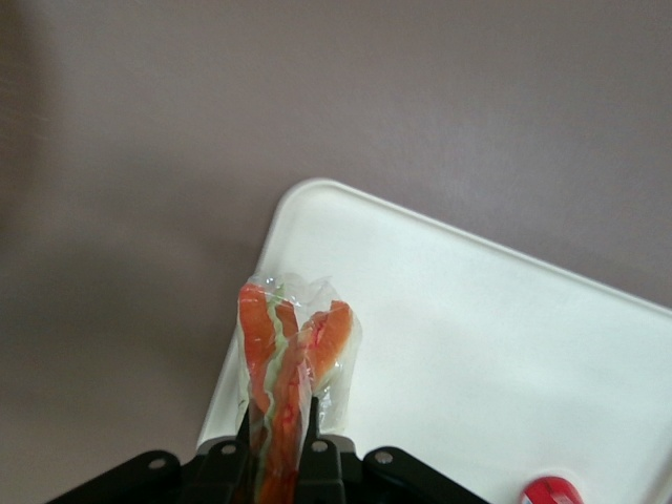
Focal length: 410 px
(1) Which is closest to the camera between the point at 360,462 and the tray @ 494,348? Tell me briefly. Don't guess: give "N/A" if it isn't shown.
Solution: The point at 360,462, I think.
